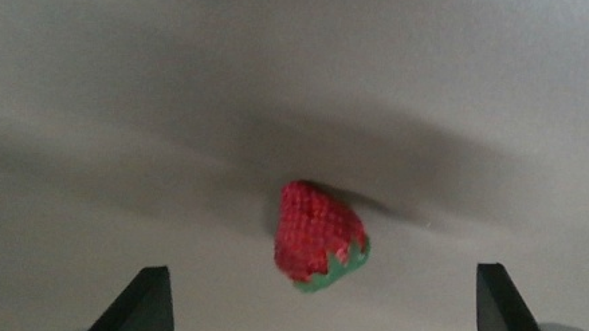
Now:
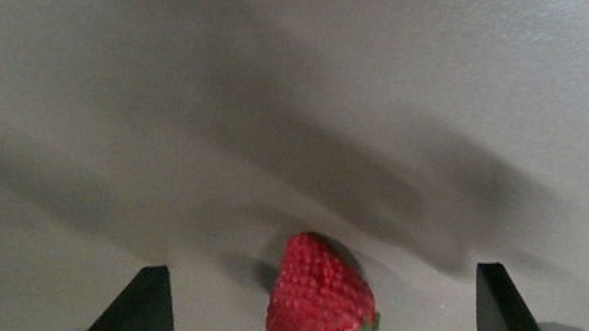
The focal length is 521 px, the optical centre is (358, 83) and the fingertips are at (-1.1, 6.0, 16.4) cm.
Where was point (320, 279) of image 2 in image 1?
[309, 213]
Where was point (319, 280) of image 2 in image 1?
[309, 214]
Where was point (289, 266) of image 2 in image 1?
[284, 208]
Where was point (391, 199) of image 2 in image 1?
[370, 156]
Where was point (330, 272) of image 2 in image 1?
[318, 206]
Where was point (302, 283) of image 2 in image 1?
[295, 218]
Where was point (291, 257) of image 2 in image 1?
[285, 201]
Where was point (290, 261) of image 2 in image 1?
[285, 205]
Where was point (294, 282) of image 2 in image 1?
[289, 219]
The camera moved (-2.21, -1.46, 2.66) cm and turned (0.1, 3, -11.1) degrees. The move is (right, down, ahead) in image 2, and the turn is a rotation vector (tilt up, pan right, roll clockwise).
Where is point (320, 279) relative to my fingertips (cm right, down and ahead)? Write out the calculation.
Same point in image 1: (309, 213)
Lens distortion: small
Without the rotation = (309, 213) rotated by (-0.1, -3, 11.1) degrees = (257, 200)
Parallax in y = 200 − 279 = -79 px
Pixels from centre = 200 − 83 = 117 px
Depth = (focal length × move down − pixels from centre × move ahead) / parallax = (521 × (-1.46) − 117 × 2.66) / (-79) = (-760.66 − 311.22) / (-79) = -1071.88 / (-79) = 13.6 cm
Right of the camera = (x − centre x) × depth / focal length = (320 − 358) × 13.6 / 521 = -1.0 cm
Down from the camera = (y − centre y) × depth / focal length = (279 − 83) × 13.6 / 521 = 5.1 cm
Offset = (right, down, depth) − fingertips = (-1.0, 5.1, 13.6) − (-1.1, 6.0, 16.4) = (0.1, -0.9, -2.8) cm
Is that point where the fingertips would close? maybe
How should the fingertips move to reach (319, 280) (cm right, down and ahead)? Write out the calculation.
Same point in image 1: (309, 214)
Lens distortion: small
Without the rotation = (309, 214) rotated by (-0.1, -3, 11.1) degrees = (257, 201)
Parallax in y = 201 − 280 = -79 px
Pixels from centre = 201 − 83 = 118 px
Depth = (focal length × move down − pixels from centre × move ahead) / parallax = (521 × (-1.46) − 118 × 2.66) / (-79) = (-760.66 − 313.88) / (-79) = -1074.54 / (-79) = 13.6 cm
Right of the camera = (x − centre x) × depth / focal length = (319 − 358) × 13.6 / 521 = -1.0 cm
Down from the camera = (y − centre y) × depth / focal length = (280 − 83) × 13.6 / 521 = 5.1 cm
Offset = (right, down, depth) − fingertips = (-1.0, 5.1, 13.6) − (-1.1, 6.0, 16.4) = (0.1, -0.9, -2.8) cm
Is that point where the fingertips would close? maybe
